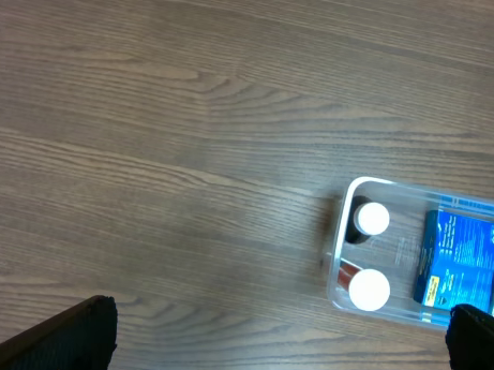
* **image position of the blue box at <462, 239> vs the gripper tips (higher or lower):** higher
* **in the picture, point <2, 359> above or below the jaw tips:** below
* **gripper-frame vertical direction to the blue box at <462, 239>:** down
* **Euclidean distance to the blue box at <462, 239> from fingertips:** 14.9 inches
